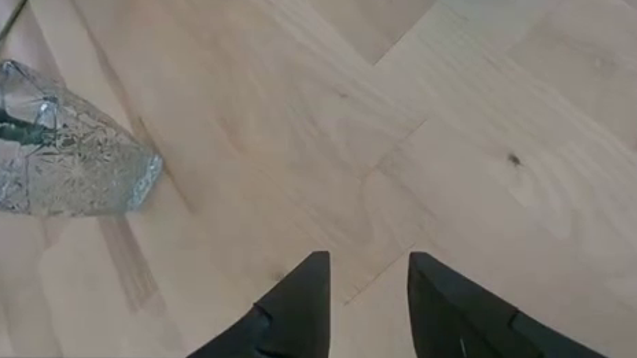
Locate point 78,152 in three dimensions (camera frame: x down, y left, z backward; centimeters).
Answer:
(-1.5, 13.6, -25.4)

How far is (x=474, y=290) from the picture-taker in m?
0.08

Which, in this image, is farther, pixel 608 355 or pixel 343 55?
pixel 343 55

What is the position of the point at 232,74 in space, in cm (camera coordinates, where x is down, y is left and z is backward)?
(-6.9, 5.7, -29.7)

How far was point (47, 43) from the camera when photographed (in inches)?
16.71

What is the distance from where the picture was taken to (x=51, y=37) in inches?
16.69

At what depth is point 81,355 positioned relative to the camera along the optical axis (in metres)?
0.29

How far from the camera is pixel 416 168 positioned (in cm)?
21.9

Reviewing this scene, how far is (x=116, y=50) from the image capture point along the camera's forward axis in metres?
0.37

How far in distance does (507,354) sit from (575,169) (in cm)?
15.4

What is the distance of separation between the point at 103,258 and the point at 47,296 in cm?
6.2

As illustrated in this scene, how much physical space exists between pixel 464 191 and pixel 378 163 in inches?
1.84

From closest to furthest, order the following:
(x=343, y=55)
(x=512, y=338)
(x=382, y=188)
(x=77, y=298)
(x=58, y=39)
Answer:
(x=512, y=338) → (x=382, y=188) → (x=343, y=55) → (x=77, y=298) → (x=58, y=39)

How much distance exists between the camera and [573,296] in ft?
0.57

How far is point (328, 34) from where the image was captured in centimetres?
26.7

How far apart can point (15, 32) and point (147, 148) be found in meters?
0.28

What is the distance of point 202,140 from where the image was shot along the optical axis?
0.29 metres

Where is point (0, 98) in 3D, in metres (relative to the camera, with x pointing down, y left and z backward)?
(-0.042, 0.164, -0.231)

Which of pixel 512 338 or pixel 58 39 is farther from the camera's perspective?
pixel 58 39

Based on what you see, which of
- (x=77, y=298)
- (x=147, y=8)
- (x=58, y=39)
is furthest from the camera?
(x=58, y=39)

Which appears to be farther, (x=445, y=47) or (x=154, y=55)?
(x=154, y=55)

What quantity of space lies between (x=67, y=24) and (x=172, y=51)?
0.510ft

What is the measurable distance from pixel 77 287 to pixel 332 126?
8.63 inches
